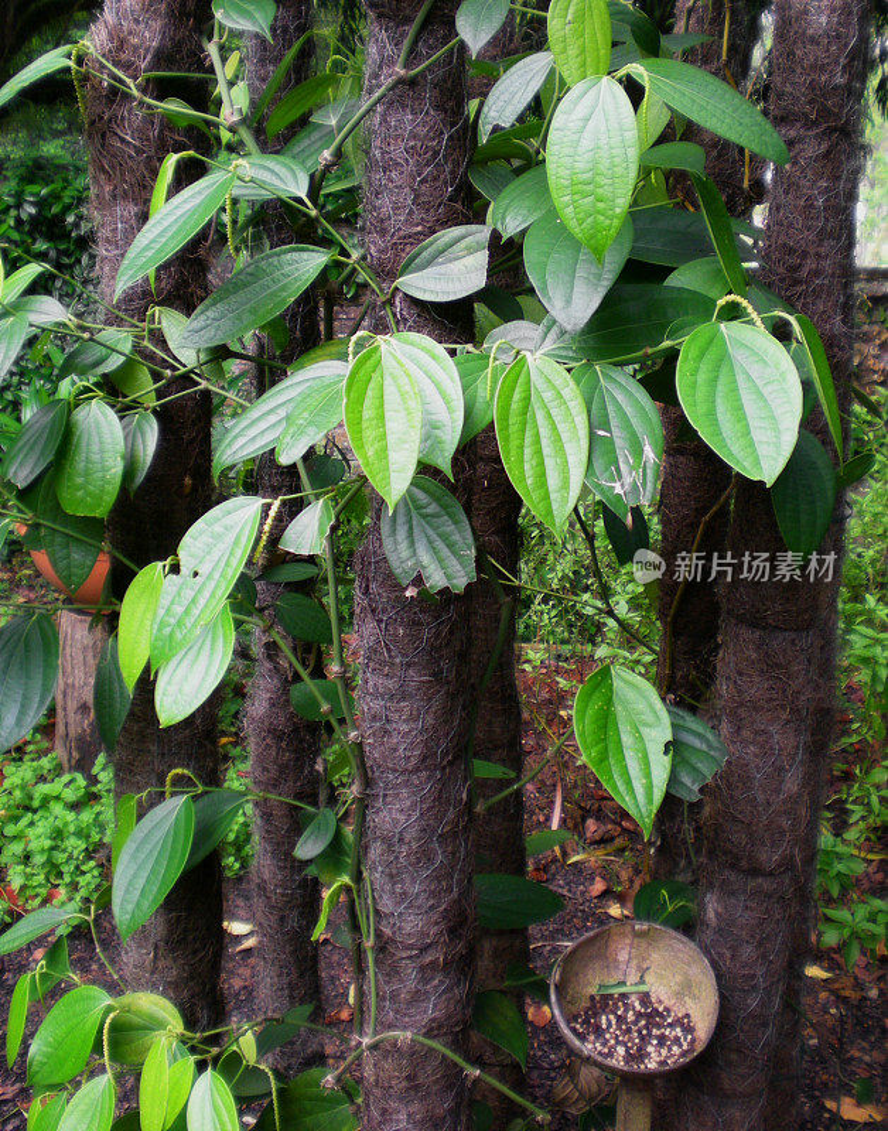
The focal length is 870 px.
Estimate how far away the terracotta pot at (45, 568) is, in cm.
266.8
